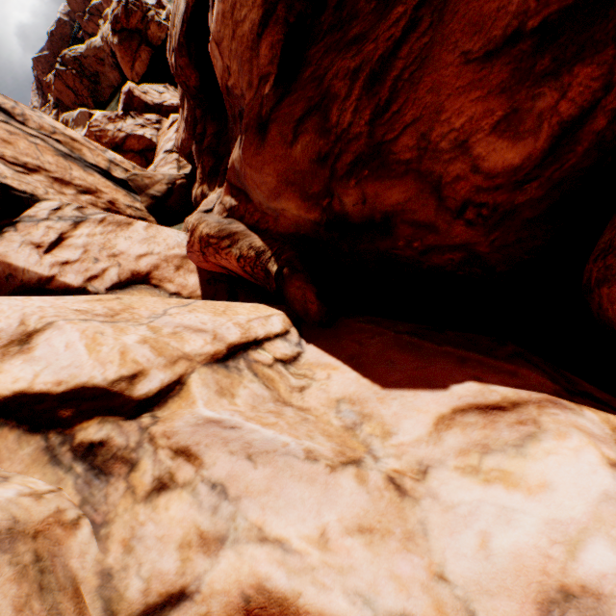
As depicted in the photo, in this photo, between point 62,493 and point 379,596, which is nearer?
point 379,596

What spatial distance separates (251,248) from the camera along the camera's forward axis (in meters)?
9.25

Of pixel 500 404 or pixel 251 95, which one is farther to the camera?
pixel 251 95

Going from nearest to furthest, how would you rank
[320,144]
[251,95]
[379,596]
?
[379,596], [320,144], [251,95]

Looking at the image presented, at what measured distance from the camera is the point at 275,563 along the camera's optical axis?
3.88 metres

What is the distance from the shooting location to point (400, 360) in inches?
233

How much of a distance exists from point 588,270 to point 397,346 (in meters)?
3.45

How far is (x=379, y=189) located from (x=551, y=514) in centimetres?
569

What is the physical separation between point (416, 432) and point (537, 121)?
194 inches

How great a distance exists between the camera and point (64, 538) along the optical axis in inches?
161

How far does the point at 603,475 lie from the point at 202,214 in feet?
35.8

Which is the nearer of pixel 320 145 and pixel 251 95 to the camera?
pixel 320 145

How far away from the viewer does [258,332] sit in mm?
7801

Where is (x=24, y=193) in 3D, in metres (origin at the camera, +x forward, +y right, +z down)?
(12.97, -11.94, -4.80)

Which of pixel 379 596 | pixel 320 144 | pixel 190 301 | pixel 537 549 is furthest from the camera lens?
pixel 190 301

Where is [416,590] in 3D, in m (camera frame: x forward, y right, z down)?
(3.45, 1.21, 3.16)

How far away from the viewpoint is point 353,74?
587cm

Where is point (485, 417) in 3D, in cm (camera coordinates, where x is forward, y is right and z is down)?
(432, 249, 153)

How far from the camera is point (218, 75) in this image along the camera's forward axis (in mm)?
8781

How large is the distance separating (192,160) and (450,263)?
19.1 metres

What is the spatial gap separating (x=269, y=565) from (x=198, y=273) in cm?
982

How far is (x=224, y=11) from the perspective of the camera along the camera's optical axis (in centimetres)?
711

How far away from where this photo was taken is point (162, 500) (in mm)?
4609
